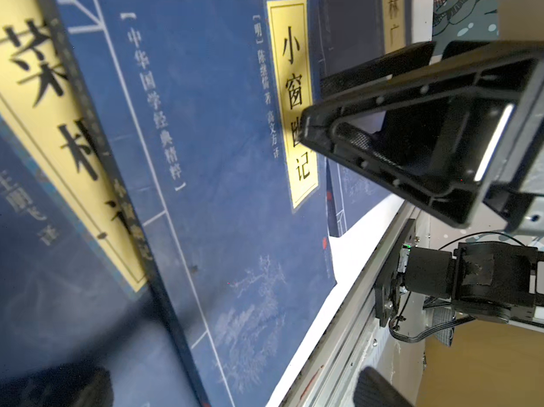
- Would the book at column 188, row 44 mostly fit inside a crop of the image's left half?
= yes
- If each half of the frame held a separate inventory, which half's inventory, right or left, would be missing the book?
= right
